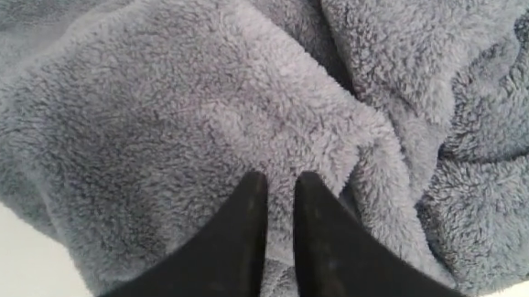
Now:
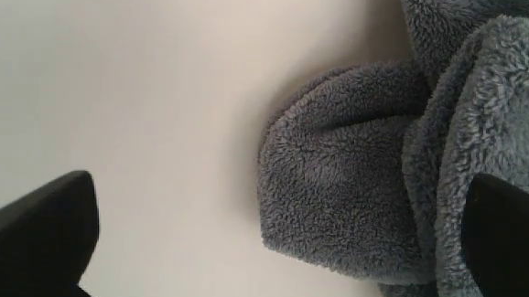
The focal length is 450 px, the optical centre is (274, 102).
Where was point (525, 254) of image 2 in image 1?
on the gripper
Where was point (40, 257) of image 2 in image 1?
on the gripper
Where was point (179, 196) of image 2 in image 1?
out of view
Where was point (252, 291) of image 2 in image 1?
out of view
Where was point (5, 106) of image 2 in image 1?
out of view
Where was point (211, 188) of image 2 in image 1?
out of view
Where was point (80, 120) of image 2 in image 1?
out of view
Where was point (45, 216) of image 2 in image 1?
on the gripper
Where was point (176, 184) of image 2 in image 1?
out of view
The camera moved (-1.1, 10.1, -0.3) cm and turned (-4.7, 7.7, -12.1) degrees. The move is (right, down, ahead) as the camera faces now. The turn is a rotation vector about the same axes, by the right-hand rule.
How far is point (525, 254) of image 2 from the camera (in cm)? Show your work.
Match in image 1: it moves with the camera, so can't triangulate
Depth ≈ 9.4 cm
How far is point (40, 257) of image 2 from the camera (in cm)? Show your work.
Match in image 1: it moves with the camera, so can't triangulate
Depth ≈ 9.5 cm
